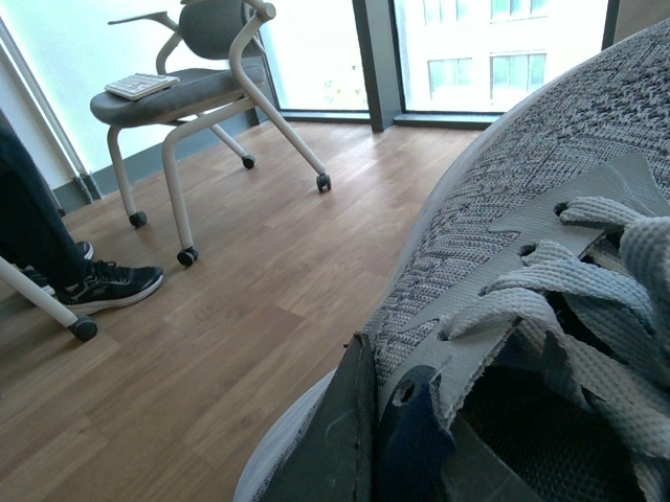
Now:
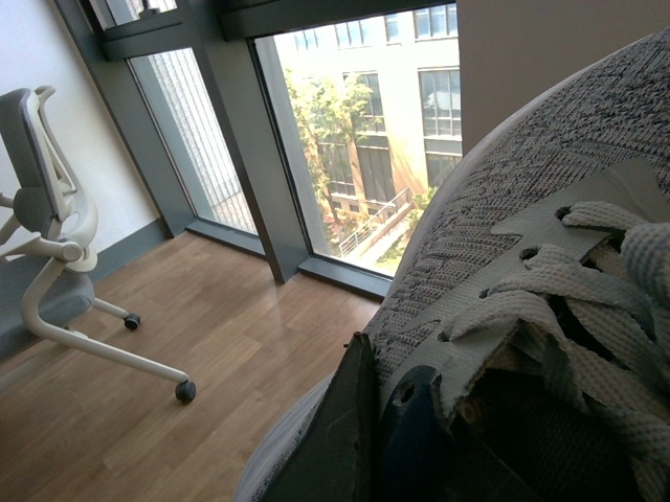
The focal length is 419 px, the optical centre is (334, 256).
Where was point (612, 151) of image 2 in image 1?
moved
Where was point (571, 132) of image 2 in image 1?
moved
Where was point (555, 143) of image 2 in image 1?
moved
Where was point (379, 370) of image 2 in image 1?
on the gripper
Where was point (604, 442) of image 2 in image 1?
on the gripper
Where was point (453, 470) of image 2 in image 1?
on the gripper
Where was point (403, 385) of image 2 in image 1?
on the gripper
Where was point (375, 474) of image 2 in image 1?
on the gripper
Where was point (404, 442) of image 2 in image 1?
on the gripper
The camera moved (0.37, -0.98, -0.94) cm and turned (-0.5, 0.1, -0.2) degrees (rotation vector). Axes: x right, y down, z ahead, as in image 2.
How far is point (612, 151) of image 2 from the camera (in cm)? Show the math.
Same point in image 1: it moved, so can't triangulate
Estimated depth ≈ 9.8 cm
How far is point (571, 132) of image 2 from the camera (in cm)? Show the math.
Same point in image 1: it moved, so can't triangulate
Estimated depth ≈ 10.6 cm
